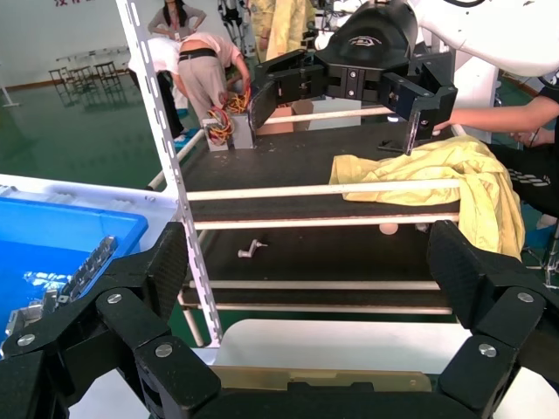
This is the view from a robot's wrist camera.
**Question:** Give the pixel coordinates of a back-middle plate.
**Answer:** Back-middle plate not visible

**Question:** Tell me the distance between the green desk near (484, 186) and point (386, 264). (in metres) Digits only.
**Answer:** No green desk in this image

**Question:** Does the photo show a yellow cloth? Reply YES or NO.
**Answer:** YES

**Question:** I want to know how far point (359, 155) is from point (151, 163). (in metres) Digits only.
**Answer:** 2.78

